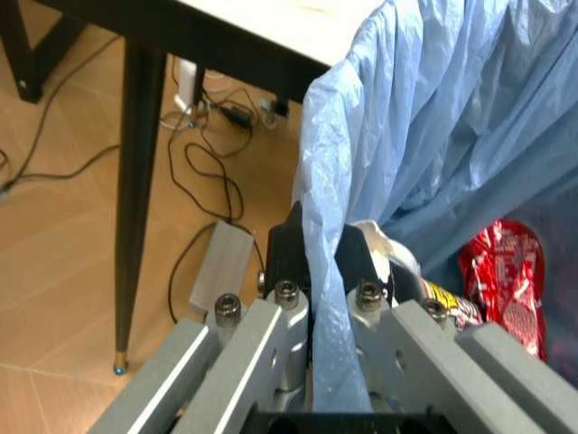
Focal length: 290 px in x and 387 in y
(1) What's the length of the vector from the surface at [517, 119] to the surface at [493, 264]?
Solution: 79 millimeters
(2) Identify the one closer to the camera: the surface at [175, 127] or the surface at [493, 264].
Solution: The surface at [493, 264]
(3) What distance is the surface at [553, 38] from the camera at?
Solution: 158 millimeters
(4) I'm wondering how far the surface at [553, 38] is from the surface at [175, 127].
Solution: 1171 millimeters
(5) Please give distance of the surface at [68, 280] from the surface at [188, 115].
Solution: 633 millimeters
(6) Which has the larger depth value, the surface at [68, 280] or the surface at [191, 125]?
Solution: The surface at [191, 125]
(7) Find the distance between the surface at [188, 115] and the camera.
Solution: 1193 millimeters
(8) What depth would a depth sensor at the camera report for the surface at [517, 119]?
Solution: 175 millimeters
